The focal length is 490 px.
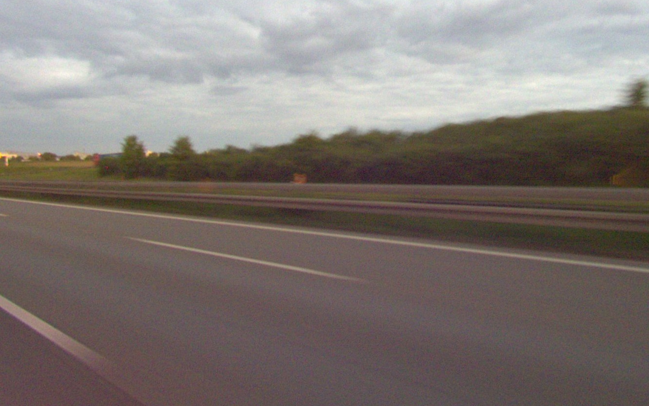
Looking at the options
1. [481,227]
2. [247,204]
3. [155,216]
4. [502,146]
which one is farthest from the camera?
[502,146]

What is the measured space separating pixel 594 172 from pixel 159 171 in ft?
209

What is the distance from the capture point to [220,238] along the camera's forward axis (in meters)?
12.0

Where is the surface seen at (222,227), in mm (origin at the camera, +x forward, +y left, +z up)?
(14522, 2955, -684)

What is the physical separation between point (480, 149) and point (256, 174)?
30976 mm

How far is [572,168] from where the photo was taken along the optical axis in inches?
1423

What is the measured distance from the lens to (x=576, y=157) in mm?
35816

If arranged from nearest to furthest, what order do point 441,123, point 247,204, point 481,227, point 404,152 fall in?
point 481,227 < point 247,204 < point 404,152 < point 441,123

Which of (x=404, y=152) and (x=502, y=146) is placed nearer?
(x=502, y=146)

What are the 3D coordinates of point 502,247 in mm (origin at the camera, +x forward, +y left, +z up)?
(9764, -3611, -875)

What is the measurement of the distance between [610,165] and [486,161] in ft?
32.5

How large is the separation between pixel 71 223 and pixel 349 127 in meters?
48.1

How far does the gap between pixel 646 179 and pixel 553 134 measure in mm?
7470

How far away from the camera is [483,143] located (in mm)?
42431

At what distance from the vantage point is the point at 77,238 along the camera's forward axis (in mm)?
12543

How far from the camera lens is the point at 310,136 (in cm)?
5877

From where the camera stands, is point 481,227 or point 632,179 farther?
point 632,179

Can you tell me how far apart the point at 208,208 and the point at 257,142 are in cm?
5136

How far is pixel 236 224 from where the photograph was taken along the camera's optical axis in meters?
15.6

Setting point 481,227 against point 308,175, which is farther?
point 308,175

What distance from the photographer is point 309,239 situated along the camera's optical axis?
11496mm

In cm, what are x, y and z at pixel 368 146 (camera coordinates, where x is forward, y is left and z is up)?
(5641, -509, 638)

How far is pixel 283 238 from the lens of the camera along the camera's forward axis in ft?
38.6
